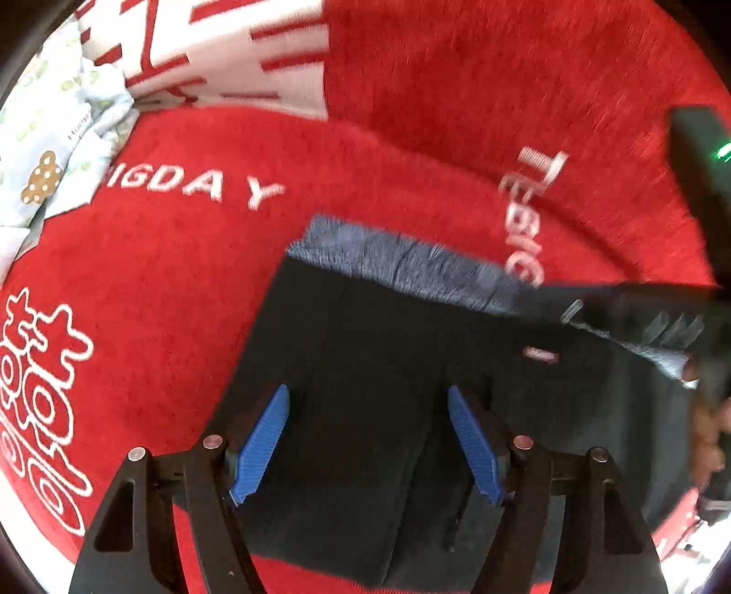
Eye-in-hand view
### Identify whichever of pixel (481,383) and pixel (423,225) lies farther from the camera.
pixel (423,225)

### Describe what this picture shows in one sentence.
A wrist or gripper camera looks down at a dark piece of clothing with a grey band along its edge, spread on a red cloth with white lettering and designs, with a gripper in the foreground and another dark device at the right.

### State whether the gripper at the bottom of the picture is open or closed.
It is open.

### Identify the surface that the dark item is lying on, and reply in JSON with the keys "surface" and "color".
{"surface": "blanket or cloth with white lettering and designs", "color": "red"}

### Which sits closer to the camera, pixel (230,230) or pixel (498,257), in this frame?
pixel (230,230)

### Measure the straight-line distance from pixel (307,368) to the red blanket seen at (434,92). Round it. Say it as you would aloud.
nineteen centimetres

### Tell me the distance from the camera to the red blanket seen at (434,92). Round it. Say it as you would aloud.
fifteen centimetres

